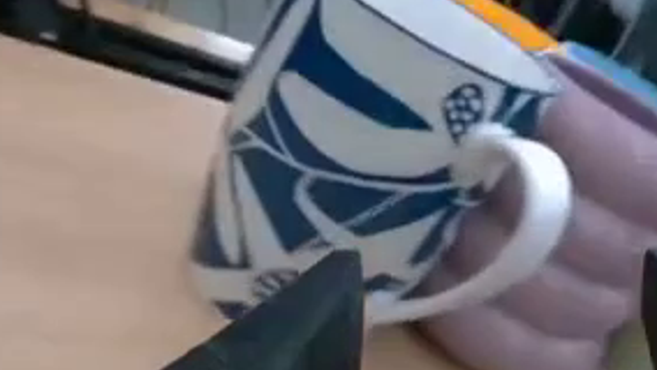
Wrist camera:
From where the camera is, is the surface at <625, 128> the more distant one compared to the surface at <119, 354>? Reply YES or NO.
YES.
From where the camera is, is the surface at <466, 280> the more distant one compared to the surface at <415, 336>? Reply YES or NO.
NO.
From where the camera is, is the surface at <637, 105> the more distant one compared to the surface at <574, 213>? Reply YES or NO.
YES.
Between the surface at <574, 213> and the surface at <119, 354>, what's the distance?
144 mm.
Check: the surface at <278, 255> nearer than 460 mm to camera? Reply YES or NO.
YES.
